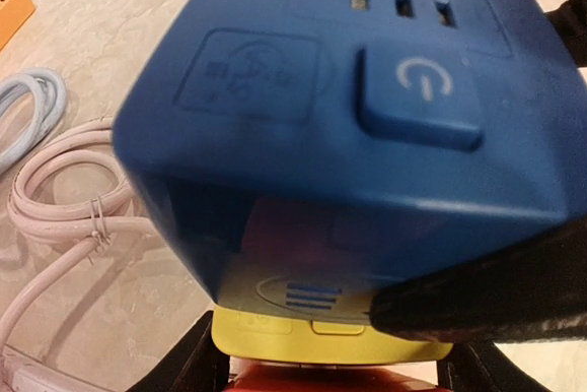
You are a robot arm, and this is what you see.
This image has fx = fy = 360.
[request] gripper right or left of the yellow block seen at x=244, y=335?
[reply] Right.
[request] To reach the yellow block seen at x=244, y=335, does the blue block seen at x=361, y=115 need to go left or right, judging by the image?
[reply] Left.
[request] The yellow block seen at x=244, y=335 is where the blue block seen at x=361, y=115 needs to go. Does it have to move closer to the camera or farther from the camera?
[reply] Farther.
